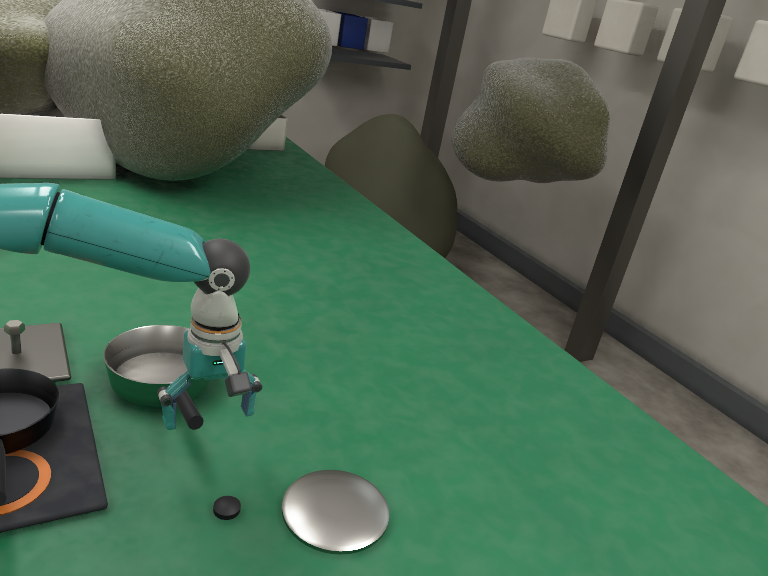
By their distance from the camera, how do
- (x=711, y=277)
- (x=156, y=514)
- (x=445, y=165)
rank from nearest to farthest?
(x=156, y=514), (x=711, y=277), (x=445, y=165)

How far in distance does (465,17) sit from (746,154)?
1.767m

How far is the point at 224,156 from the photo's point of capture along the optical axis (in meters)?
1.739

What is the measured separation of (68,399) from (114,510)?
0.241 metres

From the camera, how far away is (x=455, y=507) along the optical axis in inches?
36.88

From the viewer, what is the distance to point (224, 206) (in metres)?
1.880

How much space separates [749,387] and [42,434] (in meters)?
2.845

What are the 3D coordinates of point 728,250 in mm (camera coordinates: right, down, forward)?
(1540, -168, 2850)

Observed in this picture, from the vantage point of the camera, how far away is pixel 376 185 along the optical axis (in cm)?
317.5

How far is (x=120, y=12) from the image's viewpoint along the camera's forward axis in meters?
1.740

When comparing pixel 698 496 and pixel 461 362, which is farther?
pixel 461 362

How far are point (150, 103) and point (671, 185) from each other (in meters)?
2.441

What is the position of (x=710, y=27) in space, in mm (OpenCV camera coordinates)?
(1246, -994, 2432)

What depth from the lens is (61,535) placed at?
77.7cm

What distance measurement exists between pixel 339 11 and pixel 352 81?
445 mm

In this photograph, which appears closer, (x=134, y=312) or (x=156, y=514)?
(x=156, y=514)

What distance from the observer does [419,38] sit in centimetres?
435.6

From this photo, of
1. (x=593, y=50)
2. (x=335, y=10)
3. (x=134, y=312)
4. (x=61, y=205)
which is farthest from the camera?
(x=335, y=10)

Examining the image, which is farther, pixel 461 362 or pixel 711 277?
pixel 711 277

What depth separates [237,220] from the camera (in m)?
1.799

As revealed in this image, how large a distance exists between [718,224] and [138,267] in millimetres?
2814

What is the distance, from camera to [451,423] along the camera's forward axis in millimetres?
1119

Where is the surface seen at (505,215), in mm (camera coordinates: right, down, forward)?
(785, -468, 4117)
